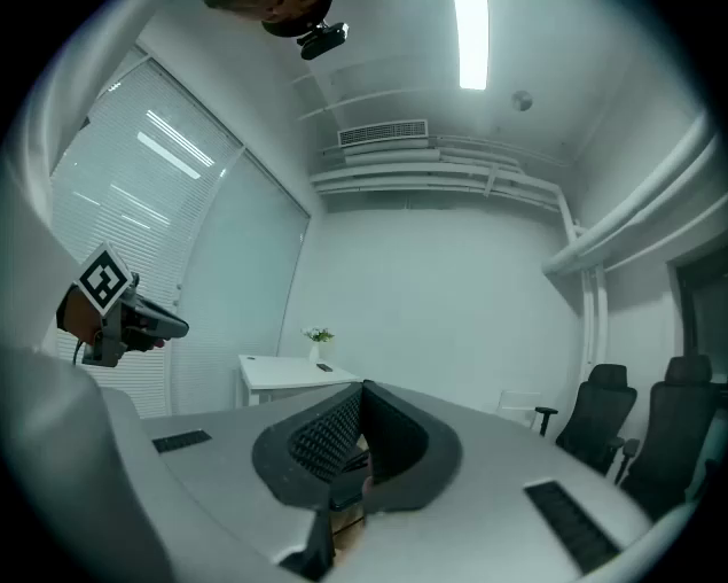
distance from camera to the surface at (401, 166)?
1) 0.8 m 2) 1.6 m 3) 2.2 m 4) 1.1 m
2) 1.6 m
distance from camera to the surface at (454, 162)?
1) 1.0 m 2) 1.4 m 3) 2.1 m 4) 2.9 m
2) 1.4 m
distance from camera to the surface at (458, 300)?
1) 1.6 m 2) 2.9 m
1) 1.6 m
